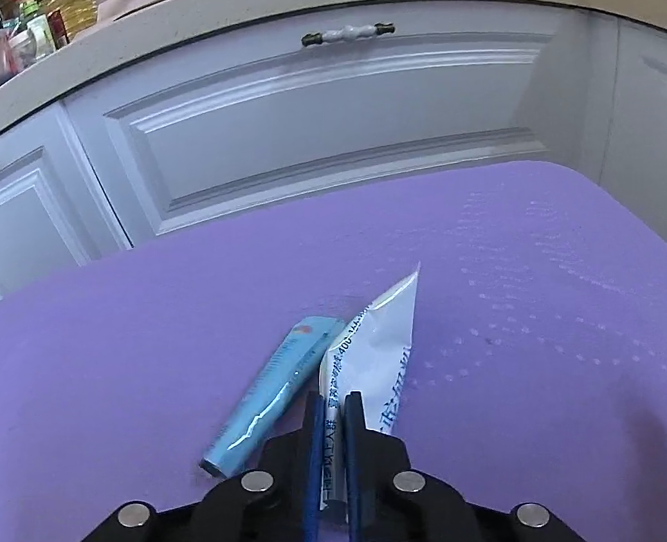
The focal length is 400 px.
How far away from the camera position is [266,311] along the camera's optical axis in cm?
19.2

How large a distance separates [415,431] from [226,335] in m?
0.100

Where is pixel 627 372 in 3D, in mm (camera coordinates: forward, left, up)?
(128, -123, -39)

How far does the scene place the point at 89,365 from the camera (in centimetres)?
18.2

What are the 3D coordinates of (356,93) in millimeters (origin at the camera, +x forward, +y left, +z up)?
(503, -30, 243)

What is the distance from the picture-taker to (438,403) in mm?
139

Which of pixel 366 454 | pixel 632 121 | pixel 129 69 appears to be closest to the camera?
pixel 366 454

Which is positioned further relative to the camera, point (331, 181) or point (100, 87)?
point (331, 181)

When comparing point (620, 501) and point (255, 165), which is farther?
point (255, 165)

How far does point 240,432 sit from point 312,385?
3.7 centimetres

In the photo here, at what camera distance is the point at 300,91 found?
19.27 inches

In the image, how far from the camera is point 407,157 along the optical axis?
0.582 metres

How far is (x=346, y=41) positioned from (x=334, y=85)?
64mm

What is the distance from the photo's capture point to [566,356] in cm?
14.2

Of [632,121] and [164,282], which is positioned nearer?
[164,282]

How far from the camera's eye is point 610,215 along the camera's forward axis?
0.682ft

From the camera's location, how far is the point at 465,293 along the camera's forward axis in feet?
0.587

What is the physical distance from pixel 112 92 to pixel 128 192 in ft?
0.512

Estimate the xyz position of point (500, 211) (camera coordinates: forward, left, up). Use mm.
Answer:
(223, -100, 37)

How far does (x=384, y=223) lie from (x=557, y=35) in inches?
20.72

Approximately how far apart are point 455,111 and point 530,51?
6.48 inches

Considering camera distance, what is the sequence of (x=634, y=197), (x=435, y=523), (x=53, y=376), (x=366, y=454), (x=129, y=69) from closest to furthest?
1. (x=435, y=523)
2. (x=366, y=454)
3. (x=53, y=376)
4. (x=129, y=69)
5. (x=634, y=197)

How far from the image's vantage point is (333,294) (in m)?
0.193
